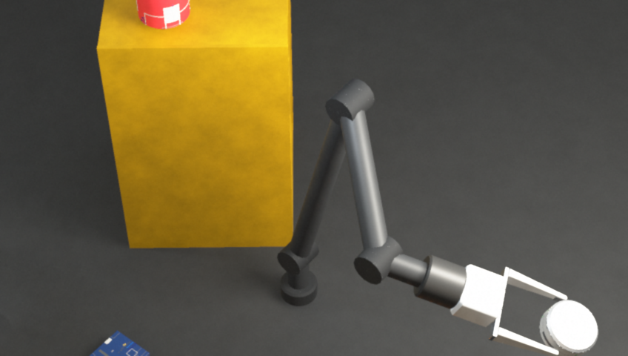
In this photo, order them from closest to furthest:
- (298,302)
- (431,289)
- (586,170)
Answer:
(431,289)
(298,302)
(586,170)

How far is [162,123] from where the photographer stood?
2.316 meters

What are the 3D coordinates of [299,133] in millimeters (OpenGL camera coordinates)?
(-30, 91, -2769)

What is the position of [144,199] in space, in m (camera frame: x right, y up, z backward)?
(-0.313, -0.039, -2.459)

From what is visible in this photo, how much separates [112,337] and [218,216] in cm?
30.1

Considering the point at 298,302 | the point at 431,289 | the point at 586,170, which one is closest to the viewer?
the point at 431,289

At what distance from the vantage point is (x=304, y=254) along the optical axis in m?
2.367

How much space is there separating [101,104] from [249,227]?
0.517 meters

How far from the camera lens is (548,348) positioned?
2.005m

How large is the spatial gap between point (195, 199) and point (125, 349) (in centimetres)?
30.3

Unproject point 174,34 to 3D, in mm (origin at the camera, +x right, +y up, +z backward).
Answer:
(-231, 238, -2213)

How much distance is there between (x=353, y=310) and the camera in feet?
8.063

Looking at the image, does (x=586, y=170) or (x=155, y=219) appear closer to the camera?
(x=155, y=219)

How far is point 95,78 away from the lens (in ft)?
9.474

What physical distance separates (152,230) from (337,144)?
57.0cm

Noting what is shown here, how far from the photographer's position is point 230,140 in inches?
92.48

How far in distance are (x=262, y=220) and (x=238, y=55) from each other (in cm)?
41.6

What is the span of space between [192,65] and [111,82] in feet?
0.470

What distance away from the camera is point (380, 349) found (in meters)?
2.397

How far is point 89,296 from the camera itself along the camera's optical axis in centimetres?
248.3

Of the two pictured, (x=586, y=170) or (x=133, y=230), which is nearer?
(x=133, y=230)

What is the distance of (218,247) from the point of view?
2.562 m
